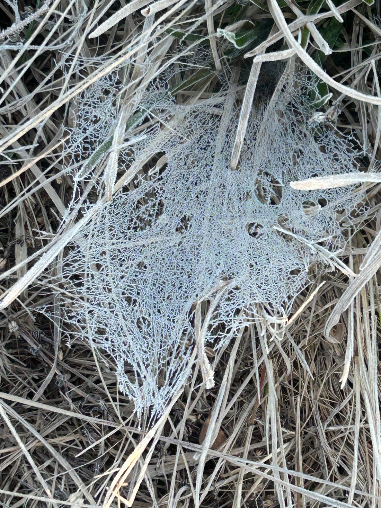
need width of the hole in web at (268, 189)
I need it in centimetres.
1.3cm.
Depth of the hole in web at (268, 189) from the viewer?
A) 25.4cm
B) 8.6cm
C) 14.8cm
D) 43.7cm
A)
